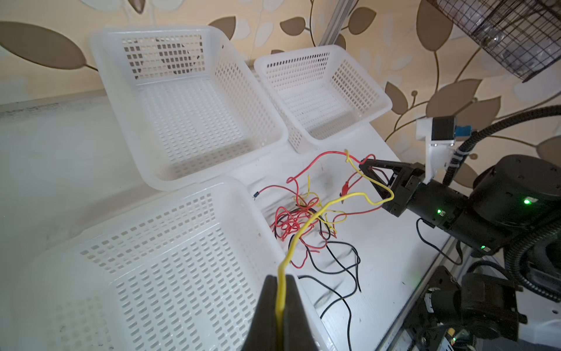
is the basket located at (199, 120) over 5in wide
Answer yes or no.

yes

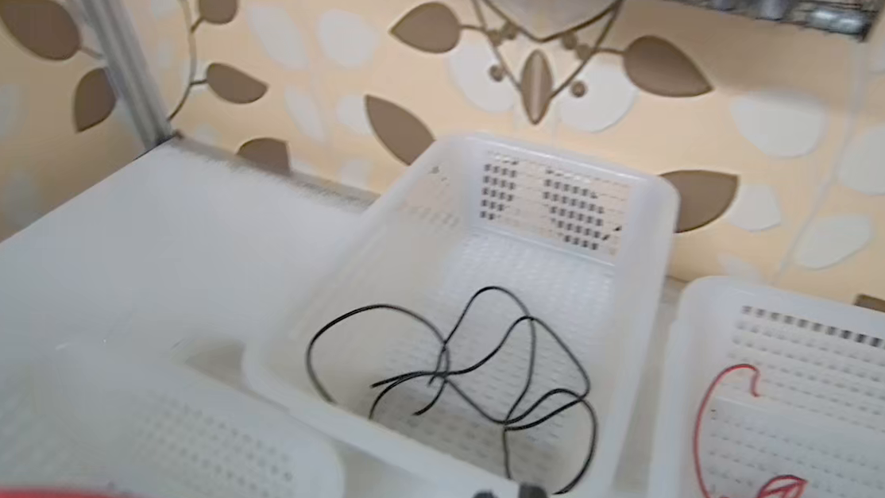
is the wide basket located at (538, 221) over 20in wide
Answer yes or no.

no

